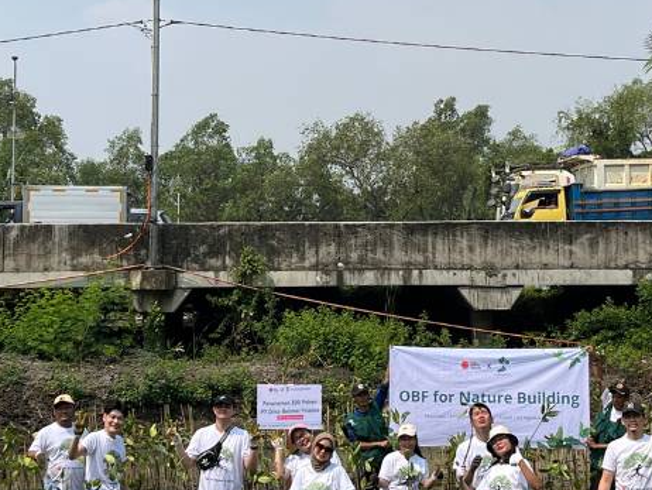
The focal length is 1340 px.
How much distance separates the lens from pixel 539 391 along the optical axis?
13212 millimetres

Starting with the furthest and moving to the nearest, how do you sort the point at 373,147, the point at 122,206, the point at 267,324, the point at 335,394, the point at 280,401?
the point at 373,147, the point at 122,206, the point at 267,324, the point at 335,394, the point at 280,401

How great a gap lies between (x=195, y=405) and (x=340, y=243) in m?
4.11

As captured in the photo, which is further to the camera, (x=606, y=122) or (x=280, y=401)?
(x=606, y=122)

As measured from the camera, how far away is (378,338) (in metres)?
20.2

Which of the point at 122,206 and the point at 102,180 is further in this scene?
the point at 102,180

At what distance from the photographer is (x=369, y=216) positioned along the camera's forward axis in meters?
44.4

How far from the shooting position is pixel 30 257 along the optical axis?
21053 mm

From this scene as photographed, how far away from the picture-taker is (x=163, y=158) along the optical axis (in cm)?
5213

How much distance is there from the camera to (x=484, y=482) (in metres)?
10.3

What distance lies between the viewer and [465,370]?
13518 mm

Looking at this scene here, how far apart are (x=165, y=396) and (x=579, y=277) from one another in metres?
7.12

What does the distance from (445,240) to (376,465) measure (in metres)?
9.53

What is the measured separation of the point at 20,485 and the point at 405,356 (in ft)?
13.2

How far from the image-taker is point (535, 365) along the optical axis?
13289 mm

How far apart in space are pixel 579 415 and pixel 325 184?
1218 inches

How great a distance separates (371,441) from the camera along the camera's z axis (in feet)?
40.2

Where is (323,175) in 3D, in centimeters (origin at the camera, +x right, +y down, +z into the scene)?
(-7, -227, 4386)

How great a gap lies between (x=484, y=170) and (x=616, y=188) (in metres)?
16.7

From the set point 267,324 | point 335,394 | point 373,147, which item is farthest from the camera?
point 373,147

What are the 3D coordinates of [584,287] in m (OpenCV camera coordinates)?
(4.46, 0.73, 23.17)

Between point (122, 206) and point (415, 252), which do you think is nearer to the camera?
point (415, 252)

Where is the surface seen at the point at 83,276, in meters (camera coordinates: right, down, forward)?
(-3.78, 0.48, 20.89)
